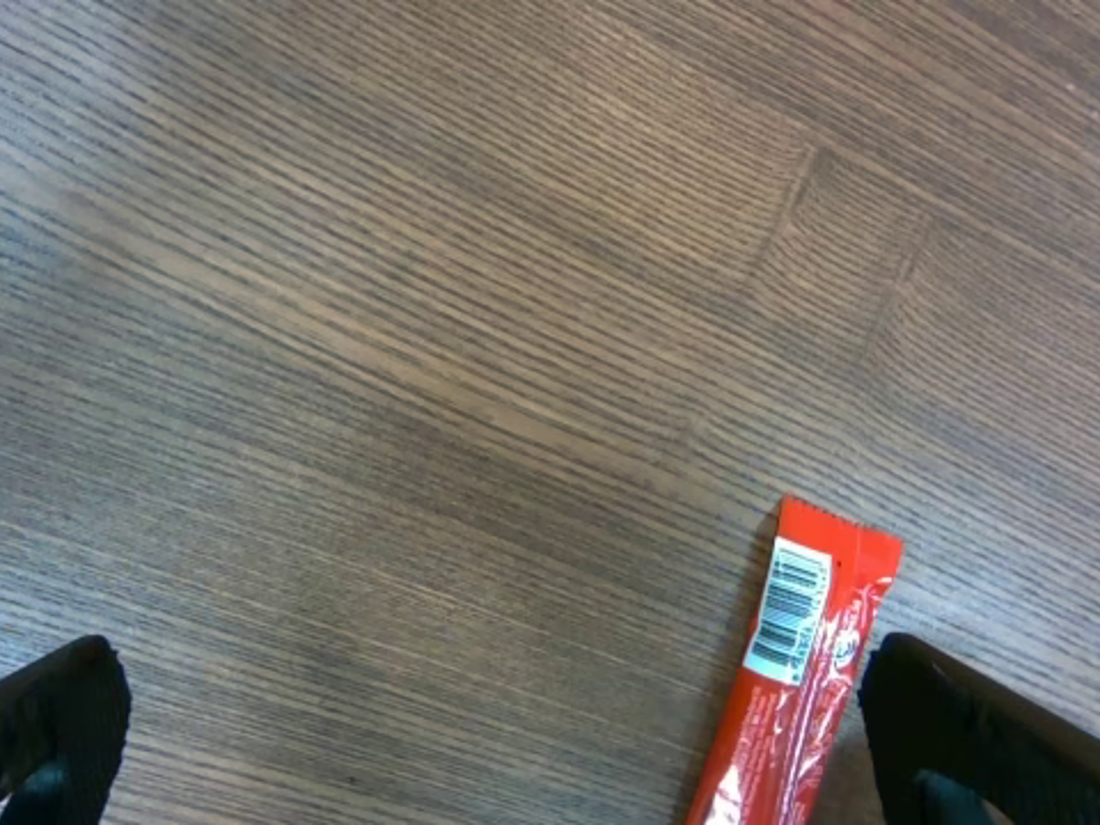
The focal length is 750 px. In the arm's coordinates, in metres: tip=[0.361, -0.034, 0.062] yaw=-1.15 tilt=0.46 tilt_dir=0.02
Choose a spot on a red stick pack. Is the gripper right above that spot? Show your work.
Red stick pack: pixel (835, 560)
Where the gripper would land: (433, 553)
Offset right in the image ≈ 0.099 m
Offset up in the image ≈ -0.004 m
Image right, in the arm's axes = (cos(yaw), sin(yaw)) = (cos(-1.15), sin(-1.15)) = (0.408, -0.913)
Image up, in the arm's axes = (-sin(yaw), cos(yaw)) = (0.913, 0.408)
Move = offset right × image right + offset up × image up = 0.099 × (0.408, -0.913) + (-0.004) × (0.913, 0.408) = (0.037, -0.092) m
Target = tip + move = (0.361, -0.034) + (0.037, -0.092) = (0.398, -0.126) m
Length of the move = √(0.037² + (-0.092)²) = 0.099 m
Lined up (within 0.02 m)? 0.099 ≥ 0.02, so no
